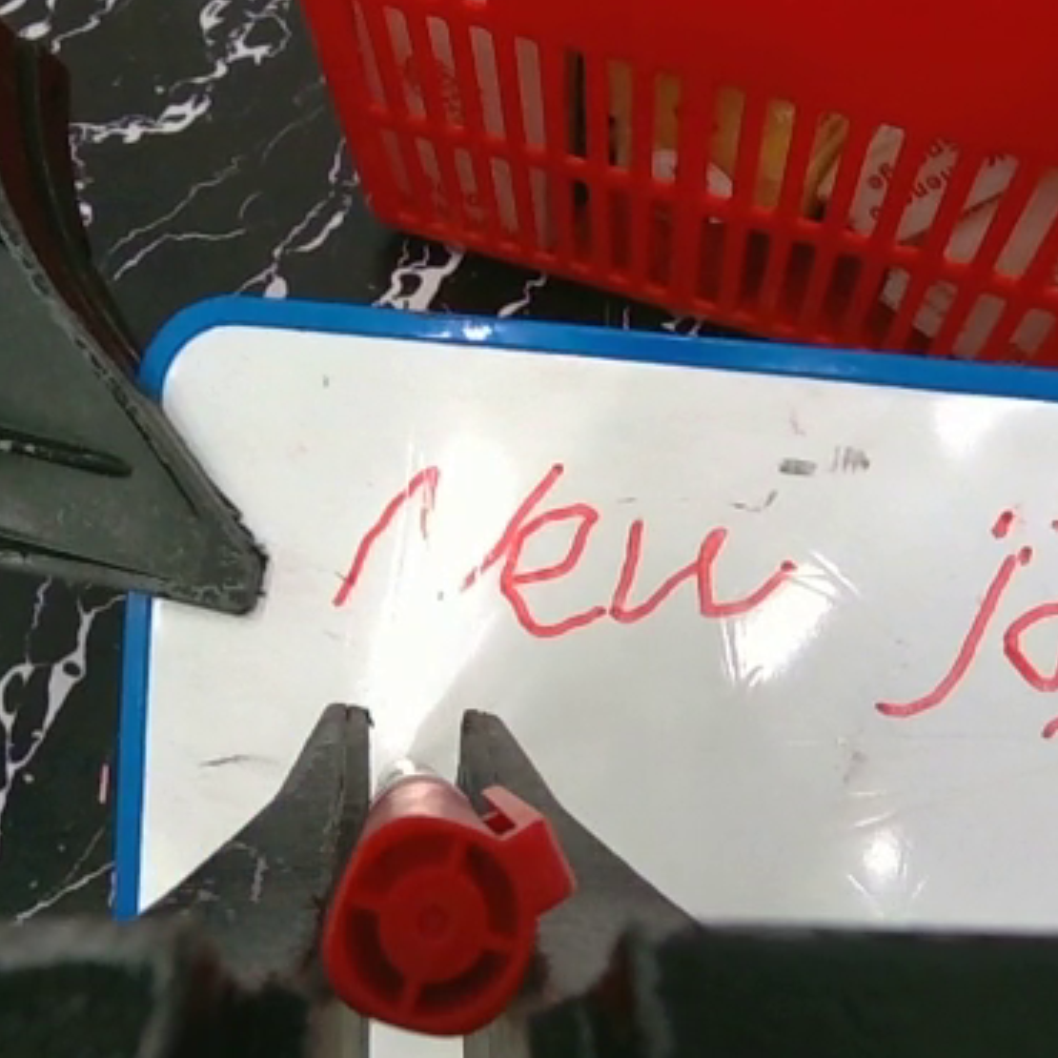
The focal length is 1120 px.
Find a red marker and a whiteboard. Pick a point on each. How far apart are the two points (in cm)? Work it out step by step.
Red marker: pixel (447, 882), depth ≈ 7.6 cm
Whiteboard: pixel (873, 644), depth ≈ 21.4 cm
Offset in the image plane ≈ 8.3 cm
Depth offset = 21.4 − 7.6 = 13.8 cm
Distance = √(offset in the image plane² + depth offset²) = √(8.3² + 13.8²) = 16.1 cm
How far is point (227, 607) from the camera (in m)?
0.228
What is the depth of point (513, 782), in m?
0.116
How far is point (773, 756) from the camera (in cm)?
22.0
